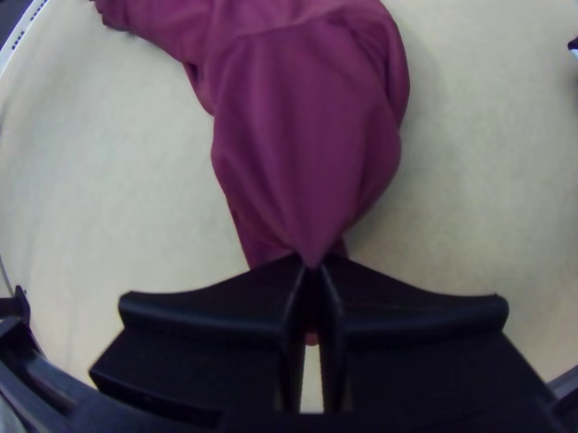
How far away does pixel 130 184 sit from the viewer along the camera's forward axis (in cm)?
18.7

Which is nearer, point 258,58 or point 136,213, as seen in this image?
point 258,58

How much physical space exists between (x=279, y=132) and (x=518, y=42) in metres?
0.23

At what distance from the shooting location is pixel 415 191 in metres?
0.15

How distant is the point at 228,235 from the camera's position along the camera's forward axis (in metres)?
0.17

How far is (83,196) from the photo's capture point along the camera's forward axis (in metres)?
0.20

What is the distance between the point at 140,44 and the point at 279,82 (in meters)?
0.20

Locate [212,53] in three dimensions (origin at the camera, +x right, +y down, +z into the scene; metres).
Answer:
(-0.047, -0.093, 0.135)

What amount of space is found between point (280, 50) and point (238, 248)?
114 mm

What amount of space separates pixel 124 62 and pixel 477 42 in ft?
1.05

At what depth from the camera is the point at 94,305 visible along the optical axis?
0.19m

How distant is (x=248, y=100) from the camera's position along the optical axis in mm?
116

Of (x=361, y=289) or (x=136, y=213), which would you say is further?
(x=136, y=213)

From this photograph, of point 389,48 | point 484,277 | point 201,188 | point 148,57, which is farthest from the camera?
point 148,57

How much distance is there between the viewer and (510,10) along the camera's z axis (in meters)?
0.14

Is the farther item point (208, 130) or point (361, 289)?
point (208, 130)

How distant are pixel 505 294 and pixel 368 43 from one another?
171mm

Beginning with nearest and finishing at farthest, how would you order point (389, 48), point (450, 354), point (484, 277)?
point (450, 354) < point (389, 48) < point (484, 277)

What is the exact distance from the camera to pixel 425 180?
148mm

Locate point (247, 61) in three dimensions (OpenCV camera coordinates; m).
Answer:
(-0.023, -0.078, 0.124)

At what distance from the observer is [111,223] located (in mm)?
188

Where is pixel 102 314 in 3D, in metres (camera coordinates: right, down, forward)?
(-0.159, 0.088, 0.184)

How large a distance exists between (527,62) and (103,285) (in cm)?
39.7
